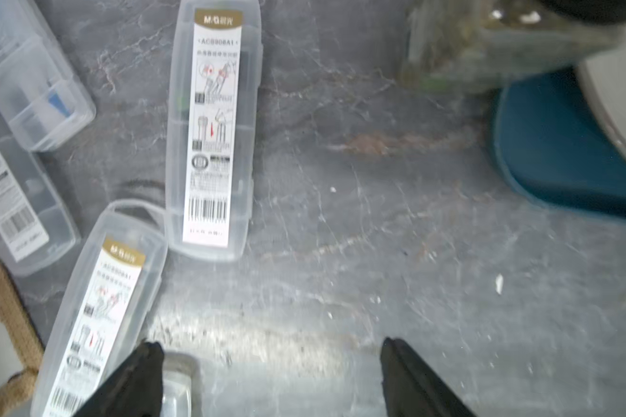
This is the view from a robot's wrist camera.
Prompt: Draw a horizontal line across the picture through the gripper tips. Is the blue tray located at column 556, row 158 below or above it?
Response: Above

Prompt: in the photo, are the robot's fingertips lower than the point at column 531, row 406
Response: Nope

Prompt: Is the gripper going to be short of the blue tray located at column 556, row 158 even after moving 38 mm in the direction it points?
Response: Yep

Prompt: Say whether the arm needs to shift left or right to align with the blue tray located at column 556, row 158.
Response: Right

